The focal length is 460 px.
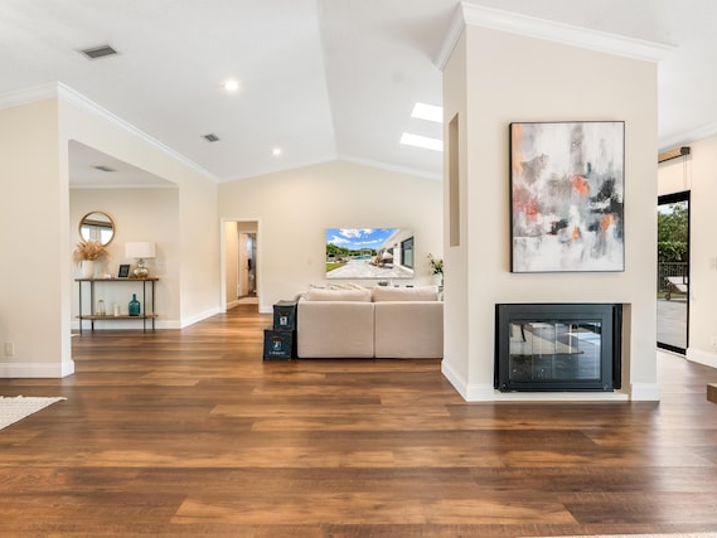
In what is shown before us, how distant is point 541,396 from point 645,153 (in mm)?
2105

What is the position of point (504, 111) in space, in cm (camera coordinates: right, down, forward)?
(116, -125, 365)

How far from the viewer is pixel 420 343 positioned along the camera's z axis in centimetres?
522

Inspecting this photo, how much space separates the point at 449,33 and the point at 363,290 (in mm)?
2921

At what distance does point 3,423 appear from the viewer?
3.13 metres

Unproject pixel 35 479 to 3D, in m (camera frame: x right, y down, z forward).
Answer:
(-1.67, 1.09, 2.34)

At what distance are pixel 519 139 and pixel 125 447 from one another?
351 cm

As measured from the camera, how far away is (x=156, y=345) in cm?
610

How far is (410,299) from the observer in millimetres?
5383

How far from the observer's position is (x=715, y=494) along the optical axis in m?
2.22

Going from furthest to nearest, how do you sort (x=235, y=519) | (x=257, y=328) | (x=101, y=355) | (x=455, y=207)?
1. (x=257, y=328)
2. (x=101, y=355)
3. (x=455, y=207)
4. (x=235, y=519)

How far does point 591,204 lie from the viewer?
3612mm

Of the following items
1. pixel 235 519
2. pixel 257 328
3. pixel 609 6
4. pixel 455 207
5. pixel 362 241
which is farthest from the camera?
pixel 362 241

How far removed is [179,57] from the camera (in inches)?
169

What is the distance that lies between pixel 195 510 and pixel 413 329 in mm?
3488

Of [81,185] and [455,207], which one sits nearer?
[455,207]

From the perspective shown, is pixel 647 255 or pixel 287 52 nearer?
pixel 647 255

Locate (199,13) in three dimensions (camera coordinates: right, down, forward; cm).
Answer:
(-128, -207, 367)

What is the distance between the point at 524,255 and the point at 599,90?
145 centimetres

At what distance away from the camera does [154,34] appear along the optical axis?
385 cm

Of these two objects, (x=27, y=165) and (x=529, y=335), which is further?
(x=27, y=165)

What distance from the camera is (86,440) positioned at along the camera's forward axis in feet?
9.36

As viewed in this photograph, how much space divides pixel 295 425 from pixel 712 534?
225 cm
